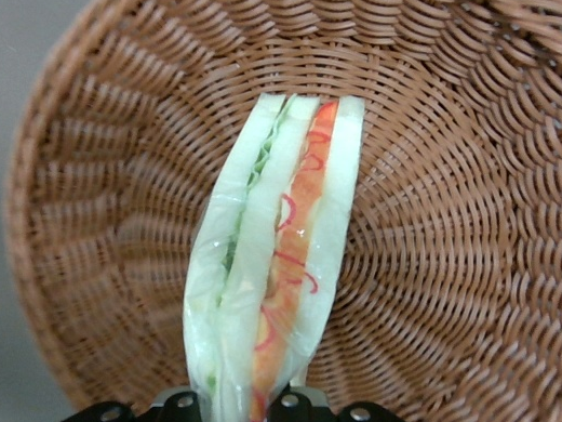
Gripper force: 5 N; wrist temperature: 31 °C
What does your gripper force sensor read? 5 N
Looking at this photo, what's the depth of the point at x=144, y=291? The range from the camera to the point at x=144, y=291 is 24.8 cm.
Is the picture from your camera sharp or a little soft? A little soft
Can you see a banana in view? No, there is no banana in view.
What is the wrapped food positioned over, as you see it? A round woven basket
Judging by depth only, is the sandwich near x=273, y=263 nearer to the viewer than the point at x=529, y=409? Yes
